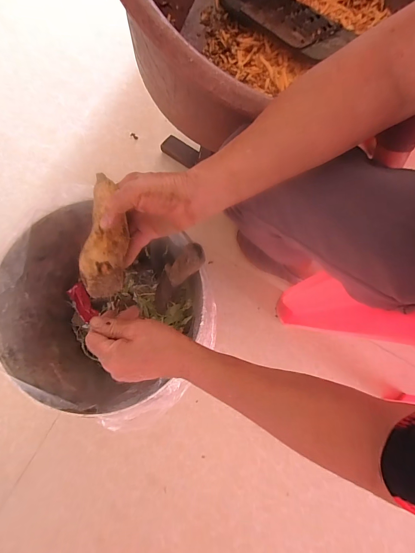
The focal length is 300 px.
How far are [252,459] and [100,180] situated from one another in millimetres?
664

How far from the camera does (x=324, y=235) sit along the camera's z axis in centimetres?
34.9

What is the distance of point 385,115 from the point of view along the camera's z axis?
0.873 feet

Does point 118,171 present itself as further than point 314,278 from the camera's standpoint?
Yes

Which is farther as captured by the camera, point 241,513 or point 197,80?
point 241,513

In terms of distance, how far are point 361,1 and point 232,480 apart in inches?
37.80

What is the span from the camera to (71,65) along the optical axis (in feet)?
2.823

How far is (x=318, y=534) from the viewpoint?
0.687 m

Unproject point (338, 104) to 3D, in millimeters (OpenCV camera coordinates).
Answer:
(113, -149, 258)

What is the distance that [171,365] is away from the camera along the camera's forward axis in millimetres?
309

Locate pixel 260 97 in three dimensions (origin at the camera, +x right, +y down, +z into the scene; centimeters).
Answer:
(5.6, -19.0, 31.2)

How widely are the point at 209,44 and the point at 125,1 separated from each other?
0.308 m

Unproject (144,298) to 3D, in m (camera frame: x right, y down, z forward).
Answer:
(-0.134, 0.043, 0.642)

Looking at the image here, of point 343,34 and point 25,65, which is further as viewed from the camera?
point 25,65

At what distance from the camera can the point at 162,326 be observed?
1.064ft

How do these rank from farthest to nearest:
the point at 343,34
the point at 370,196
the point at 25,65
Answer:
the point at 25,65, the point at 343,34, the point at 370,196

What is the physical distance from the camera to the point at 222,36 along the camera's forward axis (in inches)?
20.79

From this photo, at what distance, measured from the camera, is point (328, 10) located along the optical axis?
0.518 meters

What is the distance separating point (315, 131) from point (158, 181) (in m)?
0.154

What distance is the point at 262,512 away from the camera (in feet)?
2.280

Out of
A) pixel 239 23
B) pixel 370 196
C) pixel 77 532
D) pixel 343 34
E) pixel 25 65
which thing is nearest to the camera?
pixel 370 196

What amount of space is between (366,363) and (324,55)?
2.133 feet

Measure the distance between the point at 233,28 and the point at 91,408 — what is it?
677 mm
